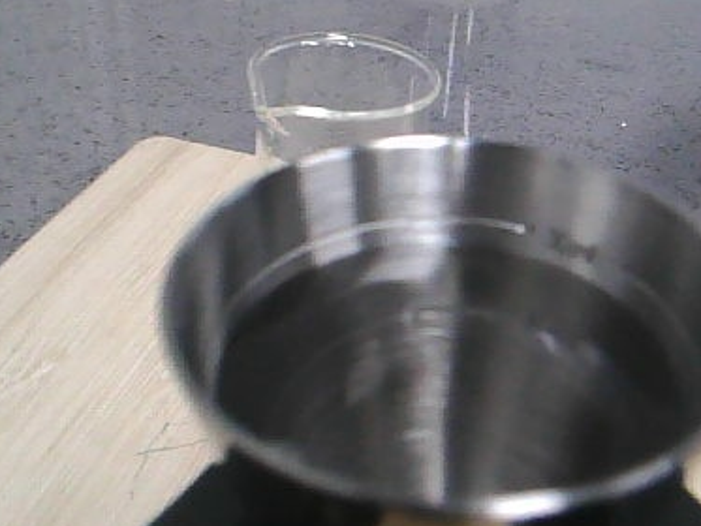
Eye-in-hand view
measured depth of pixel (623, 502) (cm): 6.9
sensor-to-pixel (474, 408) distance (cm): 10.3
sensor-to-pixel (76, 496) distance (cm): 20.2
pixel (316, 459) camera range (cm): 10.1
